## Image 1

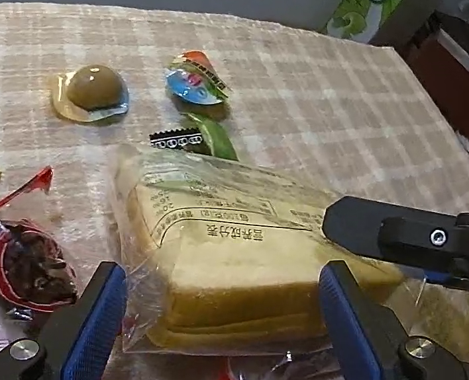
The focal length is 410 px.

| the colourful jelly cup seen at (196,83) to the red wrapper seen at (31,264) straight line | 14.0 centimeters |
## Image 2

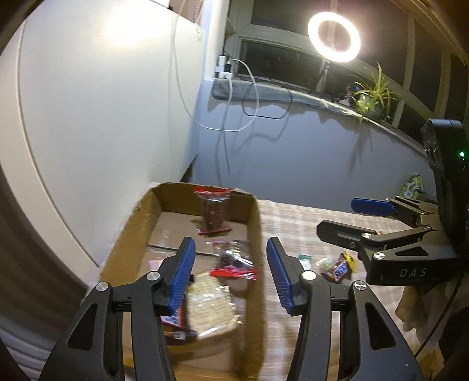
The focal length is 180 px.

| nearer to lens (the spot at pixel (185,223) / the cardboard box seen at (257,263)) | the cardboard box seen at (257,263) |
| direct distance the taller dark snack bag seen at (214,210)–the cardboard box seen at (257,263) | 10.0 centimeters |
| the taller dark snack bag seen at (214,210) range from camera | 26.3 centimeters |
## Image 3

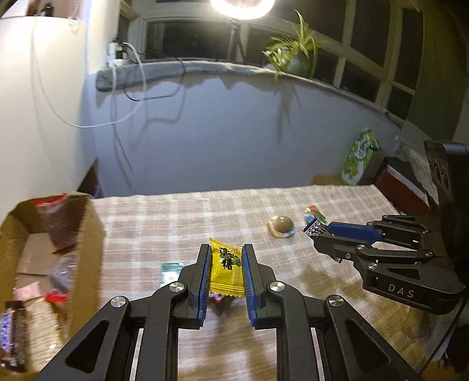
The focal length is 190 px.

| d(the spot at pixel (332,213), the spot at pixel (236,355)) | 28.1 centimeters |
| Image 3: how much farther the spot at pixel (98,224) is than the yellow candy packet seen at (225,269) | 8.6 centimeters |
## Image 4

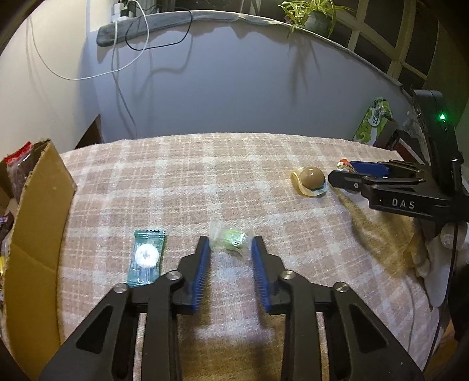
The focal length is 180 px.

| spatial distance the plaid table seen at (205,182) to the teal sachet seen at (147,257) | 8.5 centimeters |
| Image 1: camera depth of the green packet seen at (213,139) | 21.8 centimeters |
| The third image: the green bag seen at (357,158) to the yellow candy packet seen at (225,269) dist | 93.7 centimeters |
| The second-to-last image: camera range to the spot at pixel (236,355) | 13.4 centimeters |
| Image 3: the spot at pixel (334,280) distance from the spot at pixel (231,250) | 18.1 centimeters |
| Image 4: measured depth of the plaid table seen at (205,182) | 16.5 centimeters |
